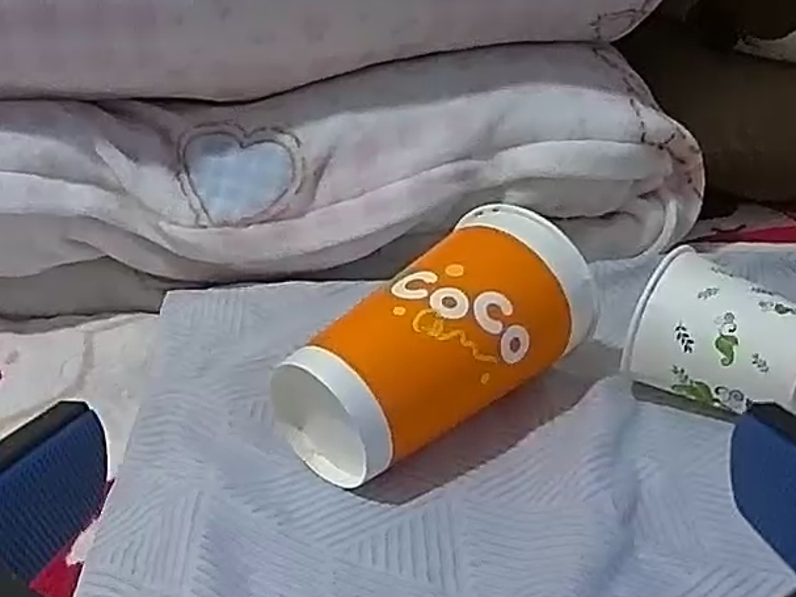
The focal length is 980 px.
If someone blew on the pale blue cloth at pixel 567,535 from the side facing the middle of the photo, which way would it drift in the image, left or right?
right

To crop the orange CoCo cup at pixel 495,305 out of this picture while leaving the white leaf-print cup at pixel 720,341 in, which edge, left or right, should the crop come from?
left

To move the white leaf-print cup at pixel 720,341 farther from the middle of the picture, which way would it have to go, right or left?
right

